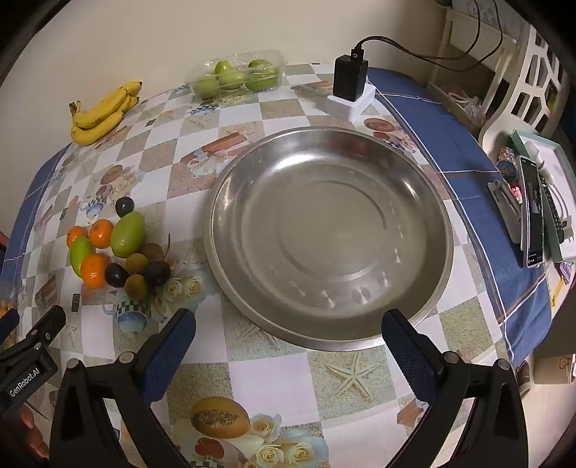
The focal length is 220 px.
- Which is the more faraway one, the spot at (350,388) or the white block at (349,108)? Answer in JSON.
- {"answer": "white block at (349,108)"}
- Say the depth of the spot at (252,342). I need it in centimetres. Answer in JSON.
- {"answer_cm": 16.8}
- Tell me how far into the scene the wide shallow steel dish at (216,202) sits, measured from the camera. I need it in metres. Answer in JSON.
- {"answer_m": 0.190}
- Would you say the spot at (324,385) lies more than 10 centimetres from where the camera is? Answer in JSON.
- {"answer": true}
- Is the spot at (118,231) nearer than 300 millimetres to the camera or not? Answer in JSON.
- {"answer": true}
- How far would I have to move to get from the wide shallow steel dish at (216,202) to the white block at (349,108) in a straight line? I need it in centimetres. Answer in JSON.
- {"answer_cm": 23.4}
